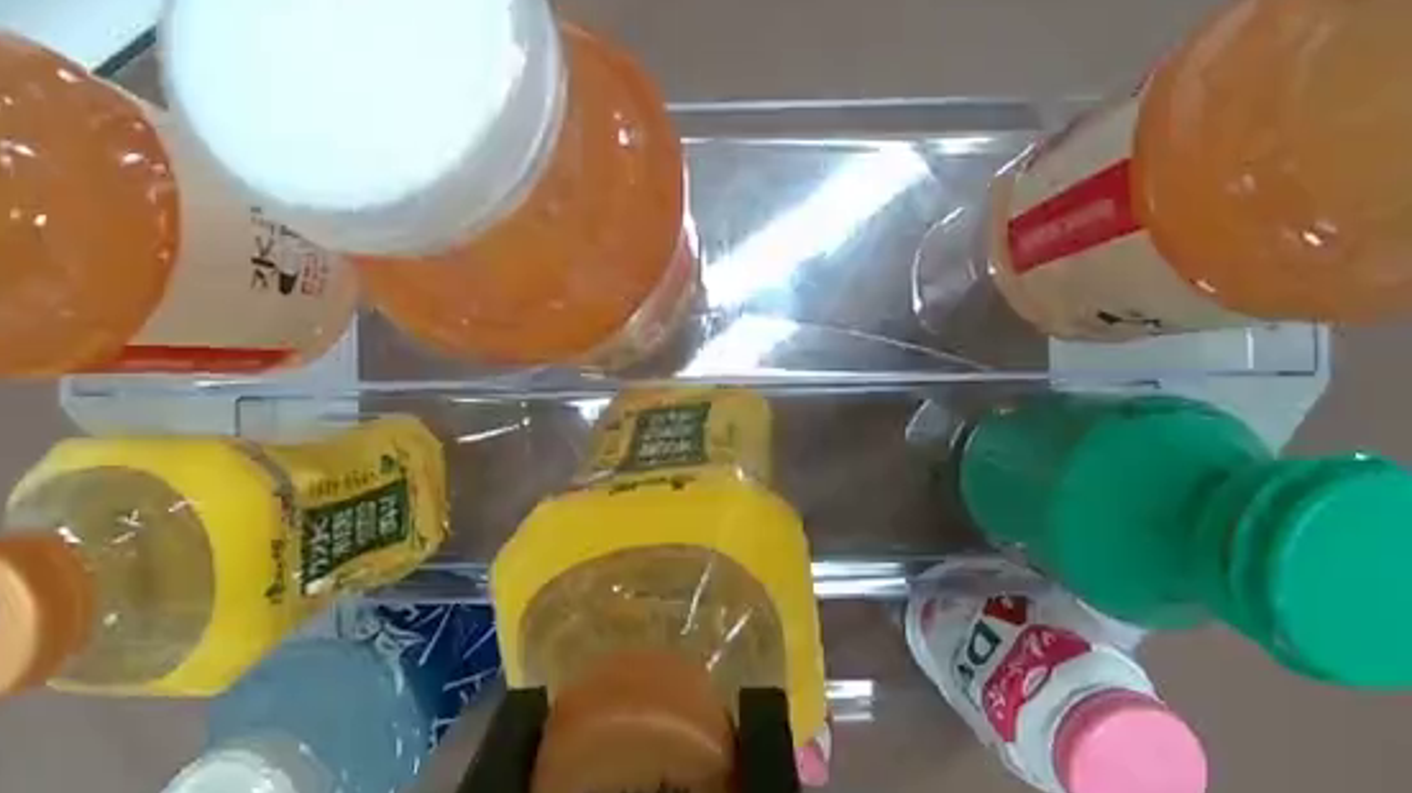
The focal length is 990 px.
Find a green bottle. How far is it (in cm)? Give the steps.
Pixel: (1152, 505)
Opposite edges: (1200, 624), (1255, 437)
Size in pixels = √((1255 − 1200)² + (624 − 437)²) = 195 px
Actual size ≈ 4.8 cm
Depth = focal length × actual size ÷ size in pixels = 990 × 4.8 ÷ 195 = 24.4 cm
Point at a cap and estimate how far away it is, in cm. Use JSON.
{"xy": [1129, 761], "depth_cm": 28.3}
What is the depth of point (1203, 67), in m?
0.177
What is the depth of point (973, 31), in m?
0.484
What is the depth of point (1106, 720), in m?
0.284
